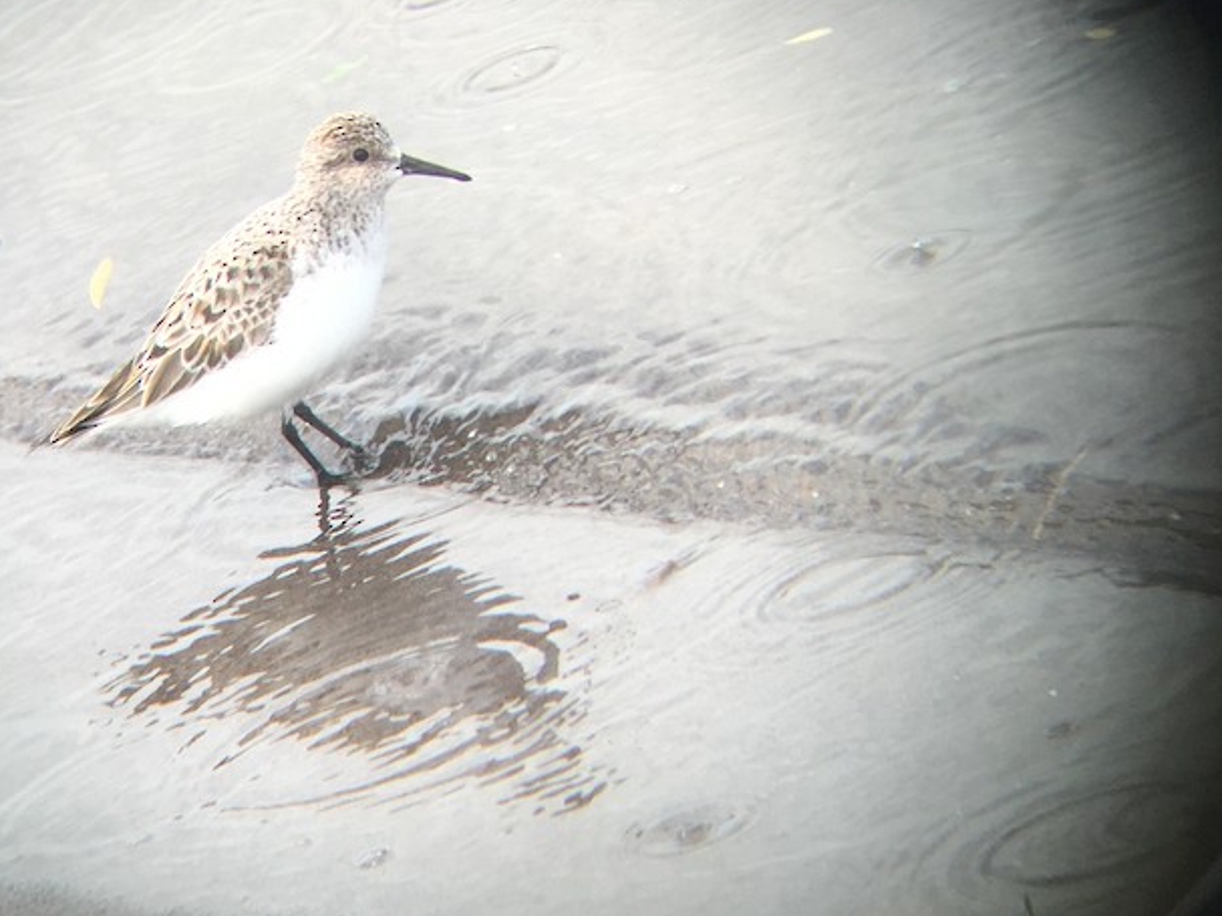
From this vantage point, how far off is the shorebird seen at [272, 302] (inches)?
30.4 inches
